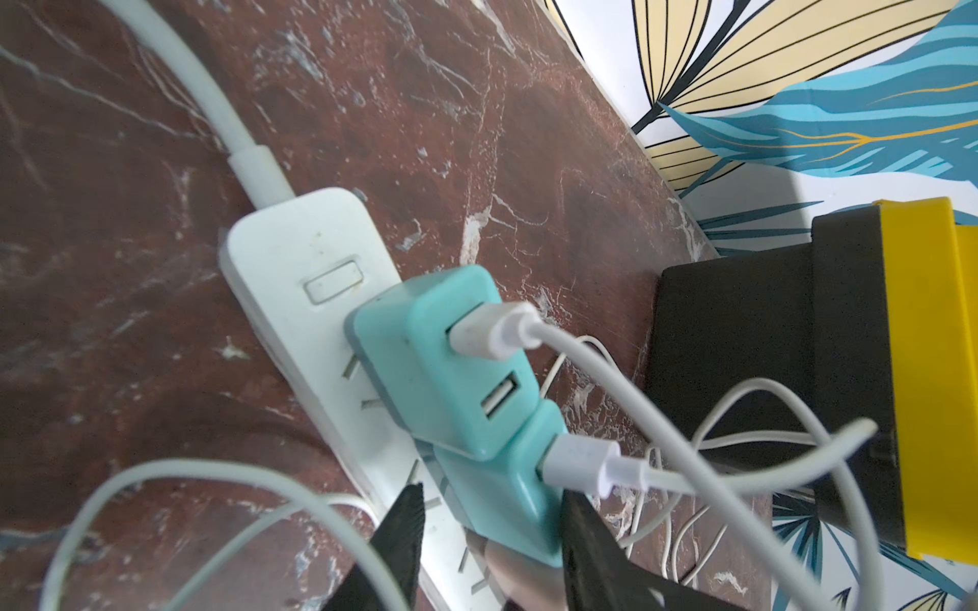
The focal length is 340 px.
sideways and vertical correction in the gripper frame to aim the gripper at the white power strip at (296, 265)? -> Left 5.4 centimeters, up 5.3 centimeters
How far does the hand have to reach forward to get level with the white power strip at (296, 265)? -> About 2.9 centimeters
